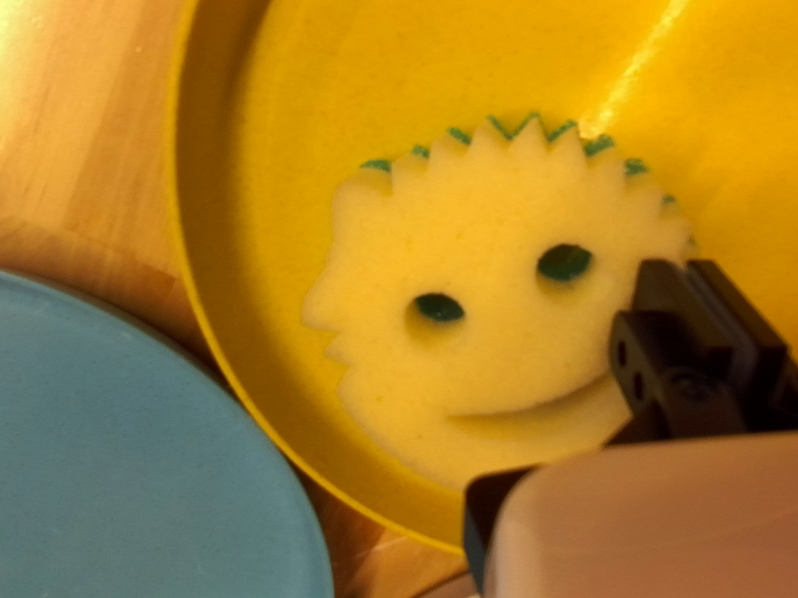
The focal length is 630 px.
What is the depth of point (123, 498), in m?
0.221
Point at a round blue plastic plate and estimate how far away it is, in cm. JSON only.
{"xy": [81, 508], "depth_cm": 22.1}
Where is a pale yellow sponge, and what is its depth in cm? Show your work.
Pixel: (499, 229)
Edges: (418, 472), (545, 132)
Size in pixels = √((545 − 418)² + (472 − 132)²) = 363 px
Actual size ≈ 9.6 cm
Depth = focal length × actual size / size in pixels = 630 × 9.6 / 363 = 16.7 cm
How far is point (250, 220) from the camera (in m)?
0.186
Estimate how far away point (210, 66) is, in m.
0.160
